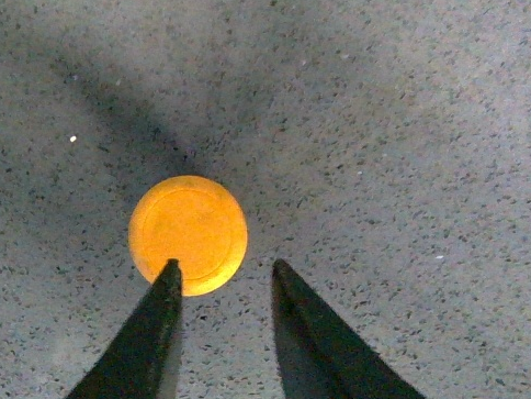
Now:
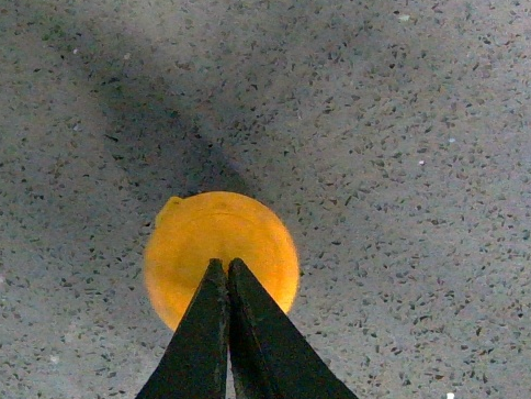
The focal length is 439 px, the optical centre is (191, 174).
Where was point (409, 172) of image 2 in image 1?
[350, 180]
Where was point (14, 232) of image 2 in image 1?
[18, 227]
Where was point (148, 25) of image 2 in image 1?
[136, 58]
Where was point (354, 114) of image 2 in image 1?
[305, 133]
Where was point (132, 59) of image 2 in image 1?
[122, 85]
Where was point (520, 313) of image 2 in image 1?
[443, 299]
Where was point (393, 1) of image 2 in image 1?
[335, 43]
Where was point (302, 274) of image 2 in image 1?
[260, 264]
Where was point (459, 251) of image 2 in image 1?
[391, 246]
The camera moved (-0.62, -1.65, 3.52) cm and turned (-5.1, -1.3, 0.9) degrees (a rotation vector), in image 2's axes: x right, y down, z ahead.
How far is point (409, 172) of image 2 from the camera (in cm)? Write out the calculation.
Same point in image 1: (350, 180)
Lens distortion: small
With the camera's turn undone = (350, 180) rotated by (5.1, 1.3, -0.9) degrees = (362, 138)
Disparity in x = 362 − 409 = -47 px
Pixels from centre = 362 − 191 = 171 px
Depth = (focal length × move right − pixels from centre × move ahead) / disparity = (439 × (-0.62) − 171 × 3.52) / (-47) = (-272.18 − 601.92) / (-47) = -874.1 / (-47) = 18.6 cm
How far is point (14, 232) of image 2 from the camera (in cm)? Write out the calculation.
Same point in image 1: (18, 227)
Lens distortion: small
With the camera's turn undone = (18, 227) rotated by (5.1, 1.3, -0.9) degrees = (31, 190)
Disparity in y = 190 − 232 = -42 px
Pixels from centre = 190 − 174 = 16 px
Depth = (focal length × move down − pixels from centre × move ahead) / disparity = (439 × (-1.65) − 16 × 3.52) / (-42) = (-724.35 − 56.32) / (-42) = -780.67 / (-42) = 18.6 cm
